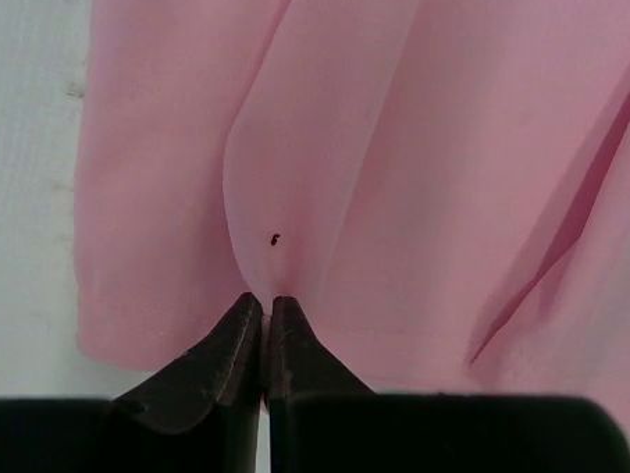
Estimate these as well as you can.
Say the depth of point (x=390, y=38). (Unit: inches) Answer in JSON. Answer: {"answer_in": 6.0}
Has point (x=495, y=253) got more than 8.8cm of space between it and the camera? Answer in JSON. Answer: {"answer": true}
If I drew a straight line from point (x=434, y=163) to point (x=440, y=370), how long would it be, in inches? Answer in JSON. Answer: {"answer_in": 2.8}
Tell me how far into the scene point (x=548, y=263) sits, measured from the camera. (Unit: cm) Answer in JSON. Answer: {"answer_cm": 17.9}
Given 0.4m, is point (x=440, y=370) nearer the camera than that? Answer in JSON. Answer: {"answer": true}
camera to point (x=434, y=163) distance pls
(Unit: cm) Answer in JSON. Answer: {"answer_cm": 16.6}
